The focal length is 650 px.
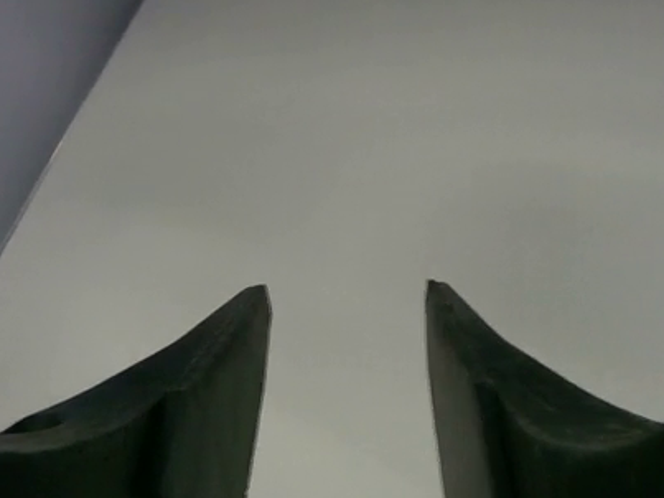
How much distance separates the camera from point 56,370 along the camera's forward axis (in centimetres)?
55.3

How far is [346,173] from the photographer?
1.546 ft

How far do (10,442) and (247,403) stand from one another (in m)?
0.058

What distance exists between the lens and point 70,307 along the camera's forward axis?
578 millimetres

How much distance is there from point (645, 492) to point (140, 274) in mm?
541

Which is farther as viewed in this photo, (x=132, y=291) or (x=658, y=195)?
(x=132, y=291)

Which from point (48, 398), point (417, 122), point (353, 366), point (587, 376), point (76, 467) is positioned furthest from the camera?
point (48, 398)

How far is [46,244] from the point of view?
639 millimetres

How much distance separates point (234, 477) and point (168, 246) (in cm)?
45.3

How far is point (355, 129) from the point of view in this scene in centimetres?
48.6

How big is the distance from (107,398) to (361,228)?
361 mm

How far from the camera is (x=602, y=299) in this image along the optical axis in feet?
1.107

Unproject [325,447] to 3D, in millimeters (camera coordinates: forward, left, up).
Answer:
(391, 3, -117)

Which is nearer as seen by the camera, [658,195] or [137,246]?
[658,195]

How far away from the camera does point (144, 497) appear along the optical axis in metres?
0.067

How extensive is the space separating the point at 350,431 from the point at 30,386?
31.6cm

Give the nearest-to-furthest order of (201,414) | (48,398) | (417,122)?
(201,414), (417,122), (48,398)

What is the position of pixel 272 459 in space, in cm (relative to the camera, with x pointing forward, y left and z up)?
(40.8, 3.6, -12.8)

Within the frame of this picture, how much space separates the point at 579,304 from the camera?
0.343 m

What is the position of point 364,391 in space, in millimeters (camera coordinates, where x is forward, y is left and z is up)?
(393, -20, -85)

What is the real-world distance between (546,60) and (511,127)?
2.14 inches

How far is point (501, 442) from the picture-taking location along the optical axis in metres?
0.065

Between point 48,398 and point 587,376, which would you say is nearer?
point 587,376
